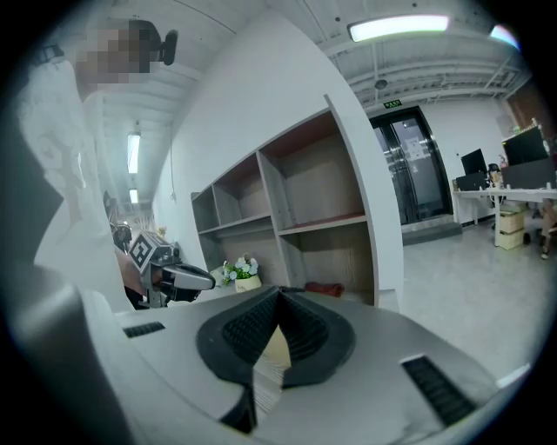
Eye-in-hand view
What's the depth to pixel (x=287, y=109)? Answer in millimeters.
450 mm.
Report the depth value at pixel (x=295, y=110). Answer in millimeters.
432 mm.
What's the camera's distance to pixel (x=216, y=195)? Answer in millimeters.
580 mm.
